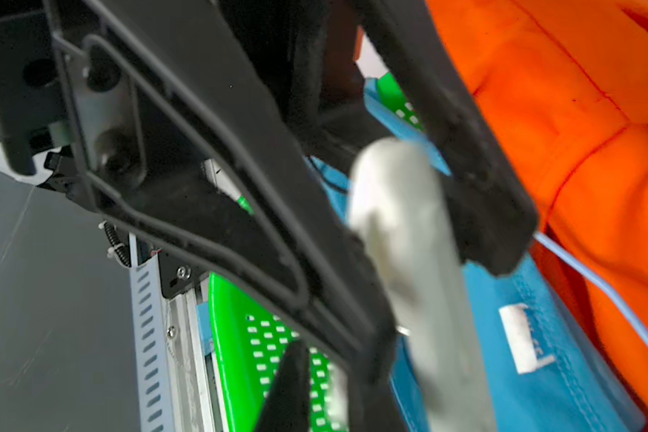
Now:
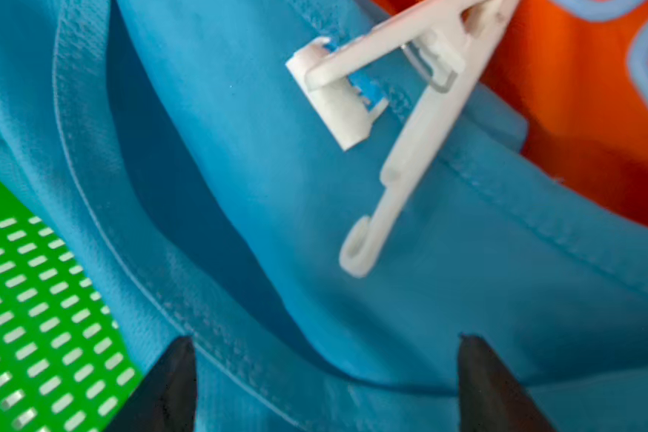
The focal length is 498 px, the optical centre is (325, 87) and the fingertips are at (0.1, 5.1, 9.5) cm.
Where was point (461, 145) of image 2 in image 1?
[597, 411]
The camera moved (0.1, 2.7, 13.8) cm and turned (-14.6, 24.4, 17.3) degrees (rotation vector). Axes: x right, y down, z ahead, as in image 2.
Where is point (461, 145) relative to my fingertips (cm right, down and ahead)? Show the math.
Same point in image 1: (597, 411)
Lens distortion: small, but non-square pixels can throw off triangulation
Estimated depth: about 11.7 cm
Right of the camera = (x - centre x) * depth / focal length = (461 - 325) * 11.7 / 498 = 3.2 cm
Down from the camera = (y - centre y) * depth / focal length = (145 - 87) * 11.7 / 498 = 1.4 cm
From the fingertips = (right, down, depth) - fingertips = (3.2, 1.4, 11.7) - (0.1, 5.1, 9.5) = (3.1, -3.7, 2.2) cm
Between the fingers? no
